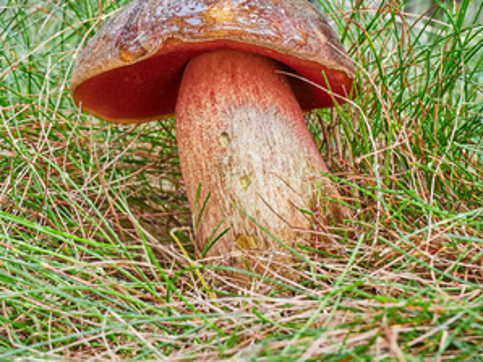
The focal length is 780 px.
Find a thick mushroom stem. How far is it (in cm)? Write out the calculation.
Position in the image: (247, 156)
Edge pixels: (222, 51), (269, 257)
Apparent span = √((269 - 222)² + (257 - 51)²) = 211 px
Real span ≈ 8.8 cm
Depth = focal length × real span / apparent span = 780 × 8.8 / 211 = 32.5 cm
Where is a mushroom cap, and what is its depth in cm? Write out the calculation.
Position in the image: (205, 26)
Edge pixels: (75, 65), (331, 30)
Apparent span = √((331 - 75)² + (65 - 30)²) = 258 px
Real span ≈ 10.1 cm
Depth = focal length × real span / apparent span = 780 × 10.1 / 258 = 30.5 cm
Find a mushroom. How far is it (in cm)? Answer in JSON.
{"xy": [227, 101], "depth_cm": 32.8}
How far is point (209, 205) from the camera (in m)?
0.325
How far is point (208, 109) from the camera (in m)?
0.331
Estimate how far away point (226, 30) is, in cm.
29.0
